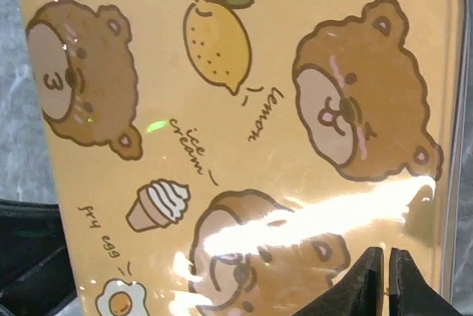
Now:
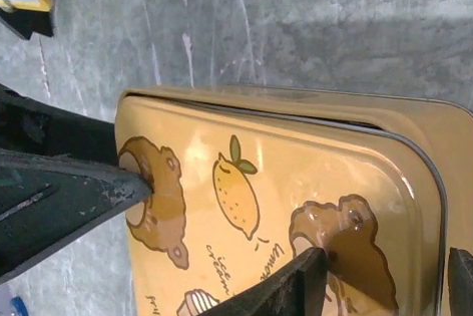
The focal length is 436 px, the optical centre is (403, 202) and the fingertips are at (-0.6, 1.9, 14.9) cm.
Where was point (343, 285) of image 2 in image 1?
[361, 109]
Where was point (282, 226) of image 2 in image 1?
[282, 63]
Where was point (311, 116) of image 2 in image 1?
out of view
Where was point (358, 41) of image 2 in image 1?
out of view
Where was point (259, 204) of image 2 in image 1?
[252, 45]
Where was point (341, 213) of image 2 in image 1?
[364, 24]
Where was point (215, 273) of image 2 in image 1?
[183, 152]
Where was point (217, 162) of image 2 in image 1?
[193, 5]
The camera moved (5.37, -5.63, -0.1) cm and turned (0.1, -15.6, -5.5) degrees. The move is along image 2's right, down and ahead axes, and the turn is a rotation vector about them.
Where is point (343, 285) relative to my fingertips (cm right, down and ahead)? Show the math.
In image 1: (361, 109)
Lens distortion: small
Corrected for the turn = (361, 109) rotated by (-0.1, 15.6, 5.5) degrees = (490, 111)
Parallax in y = 111 - 285 = -174 px
Pixels from centre = 111 - 202 = -91 px
Depth = (focal length × move down - pixels from centre × move ahead) / parallax = (436 × (-5.63) - (-91) × (-0.1)) / (-174) = (-2454.68 - 9.1) / (-174) = -2463.78 / (-174) = 14.2 cm
Right of the camera = (x - centre x) × depth / focal length = (343 - 403) × 14.2 / 436 = -2.0 cm
Down from the camera = (y - centre y) × depth / focal length = (285 - 202) × 14.2 / 436 = 2.7 cm
From the fingertips = (right, down, depth) - fingertips = (-2.0, 2.7, 14.2) - (-0.6, 1.9, 14.9) = (-1.4, 0.8, -0.7) cm
Between the fingers? yes
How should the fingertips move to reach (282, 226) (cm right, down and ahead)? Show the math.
In image 1: (282, 63)
Lens distortion: small
Corrected for the turn = (282, 63) rotated by (-0.1, 15.6, 5.5) degrees = (417, 63)
Parallax in y = 63 - 226 = -163 px
Pixels from centre = 63 - 202 = -139 px
Depth = (focal length × move down - pixels from centre × move ahead) / parallax = (436 × (-5.63) - (-139) × (-0.1)) / (-163) = (-2454.68 - 13.9) / (-163) = -2468.58 / (-163) = 15.1 cm
Right of the camera = (x - centre x) × depth / focal length = (282 - 403) × 15.1 / 436 = -4.2 cm
Down from the camera = (y - centre y) × depth / focal length = (226 - 202) × 15.1 / 436 = 0.8 cm
From the fingertips = (right, down, depth) - fingertips = (-4.2, 0.8, 15.1) - (-0.6, 1.9, 14.9) = (-3.6, -1.1, 0.2) cm
Between the fingers? maybe
